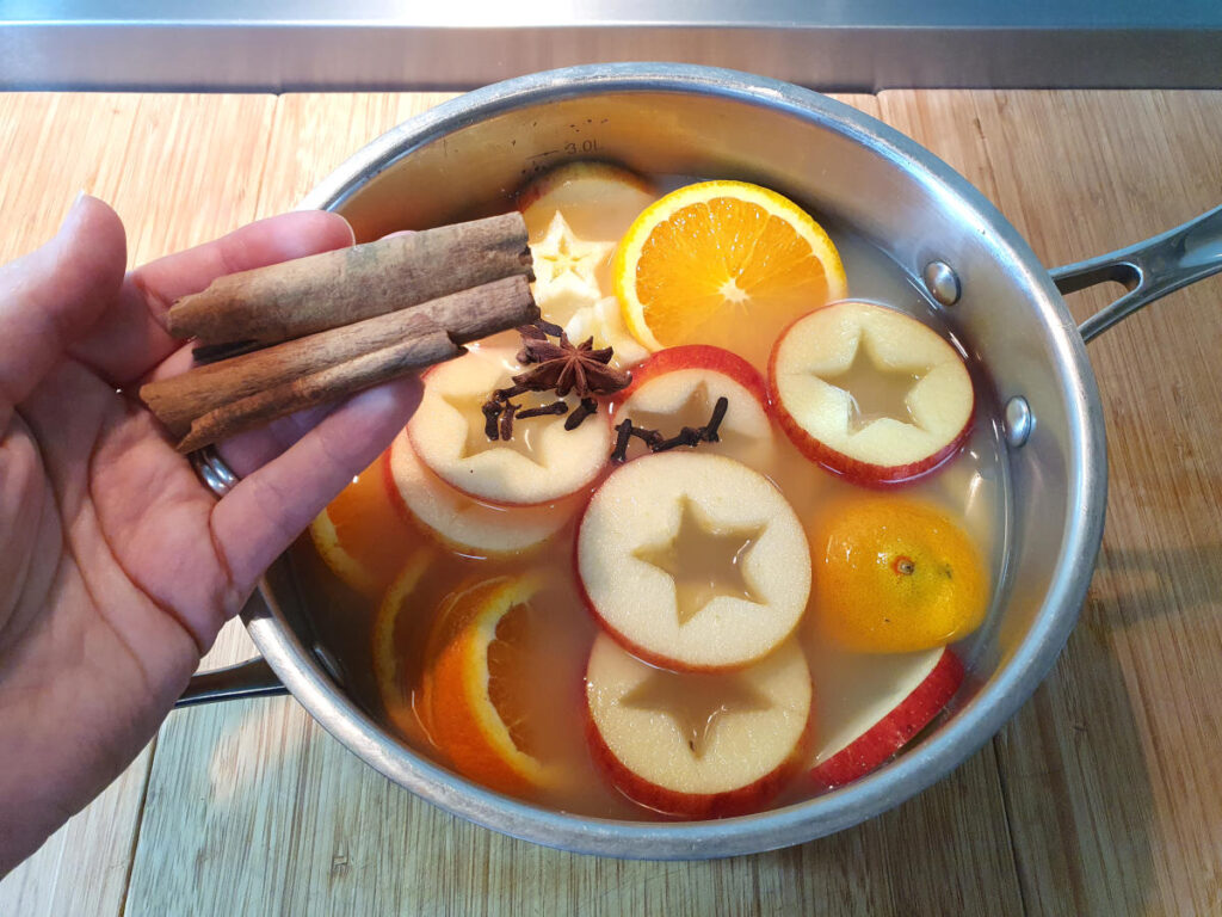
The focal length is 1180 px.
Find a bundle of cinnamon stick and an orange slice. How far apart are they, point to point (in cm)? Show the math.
Bundle of cinnamon stick: pixel (339, 322), depth ≈ 26.7 cm
Orange slice: pixel (722, 269), depth ≈ 31.9 cm
Offset in the image plane ≈ 9.4 cm
Depth offset = 31.9 - 26.7 = 5.2 cm
Distance = √(offset in the image plane² + depth offset²) = √(9.4² + 5.2²) = 10.7 cm
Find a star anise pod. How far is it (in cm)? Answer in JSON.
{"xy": [566, 364], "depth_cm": 29.8}
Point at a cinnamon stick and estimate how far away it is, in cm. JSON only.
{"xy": [332, 363], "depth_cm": 25.9}
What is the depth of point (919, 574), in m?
0.281
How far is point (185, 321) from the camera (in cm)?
26.2
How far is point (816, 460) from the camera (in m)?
0.303
